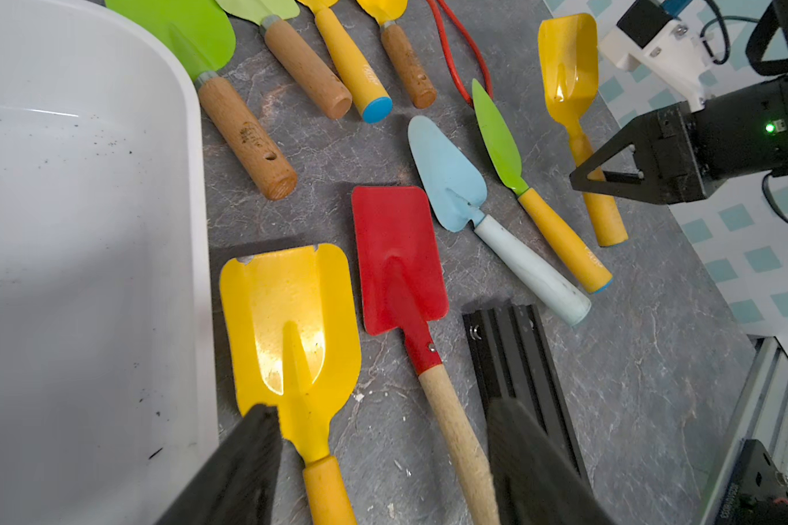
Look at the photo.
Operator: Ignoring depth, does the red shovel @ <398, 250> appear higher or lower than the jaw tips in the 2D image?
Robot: higher
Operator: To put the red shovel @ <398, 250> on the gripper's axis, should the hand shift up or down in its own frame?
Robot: down
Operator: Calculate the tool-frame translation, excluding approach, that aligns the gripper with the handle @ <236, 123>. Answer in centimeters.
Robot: 8.2 to the left, 2.8 up
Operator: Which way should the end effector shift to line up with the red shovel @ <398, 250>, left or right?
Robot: right
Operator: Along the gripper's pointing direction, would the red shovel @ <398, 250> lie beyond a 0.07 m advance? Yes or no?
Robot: yes
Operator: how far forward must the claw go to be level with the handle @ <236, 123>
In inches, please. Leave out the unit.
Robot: 6.2
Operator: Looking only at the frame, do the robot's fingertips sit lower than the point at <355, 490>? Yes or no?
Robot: no
